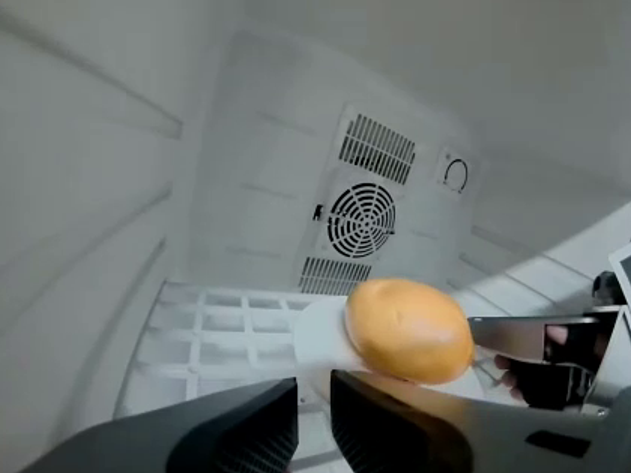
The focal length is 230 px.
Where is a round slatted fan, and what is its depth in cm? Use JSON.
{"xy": [364, 212], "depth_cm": 22.0}
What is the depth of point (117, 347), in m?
0.08
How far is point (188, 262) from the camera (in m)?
0.19
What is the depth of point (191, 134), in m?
0.14
